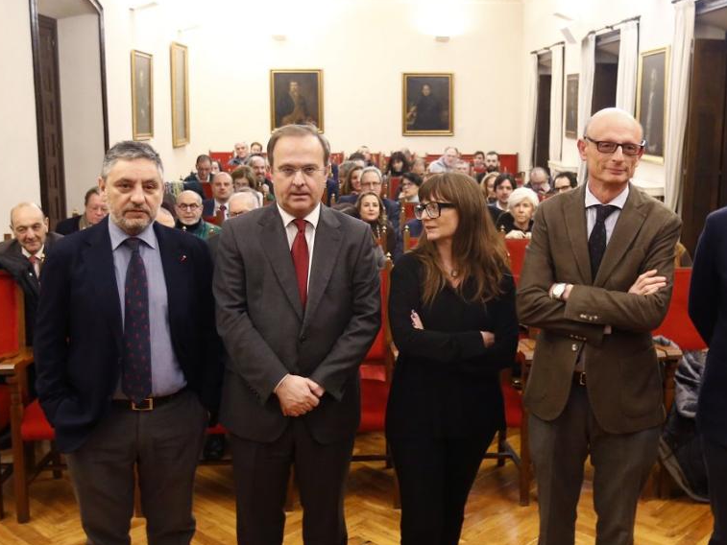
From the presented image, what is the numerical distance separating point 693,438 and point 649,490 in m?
0.38

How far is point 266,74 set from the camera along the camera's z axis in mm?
19862

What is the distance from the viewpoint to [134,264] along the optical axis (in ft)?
10.3

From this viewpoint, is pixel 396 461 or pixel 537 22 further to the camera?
pixel 537 22

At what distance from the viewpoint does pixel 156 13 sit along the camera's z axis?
618 inches

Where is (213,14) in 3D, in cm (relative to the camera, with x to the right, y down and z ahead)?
(-314, -541, 1929)

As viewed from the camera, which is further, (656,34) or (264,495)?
(656,34)

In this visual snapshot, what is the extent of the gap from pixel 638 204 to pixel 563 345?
54cm

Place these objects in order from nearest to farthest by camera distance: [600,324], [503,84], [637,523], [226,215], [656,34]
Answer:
[600,324] → [637,523] → [226,215] → [656,34] → [503,84]

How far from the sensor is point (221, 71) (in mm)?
19573

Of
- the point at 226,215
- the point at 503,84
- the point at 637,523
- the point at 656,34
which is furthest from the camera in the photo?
the point at 503,84

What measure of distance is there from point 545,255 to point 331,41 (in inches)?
697

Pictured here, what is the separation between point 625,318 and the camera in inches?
113

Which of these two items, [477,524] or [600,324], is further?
[477,524]

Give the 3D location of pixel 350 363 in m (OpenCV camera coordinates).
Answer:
(-0.05, 0.32, 3.16)

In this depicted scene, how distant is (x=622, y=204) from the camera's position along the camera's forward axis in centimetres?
301

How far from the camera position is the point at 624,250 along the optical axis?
9.76 feet

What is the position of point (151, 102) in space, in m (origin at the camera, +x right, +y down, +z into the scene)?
(-3.51, -2.81, 15.14)

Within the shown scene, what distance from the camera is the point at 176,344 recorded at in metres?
3.18

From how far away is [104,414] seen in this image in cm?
314

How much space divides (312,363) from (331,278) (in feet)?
1.01

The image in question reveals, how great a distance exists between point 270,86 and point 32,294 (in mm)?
15387

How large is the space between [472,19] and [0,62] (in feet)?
42.4
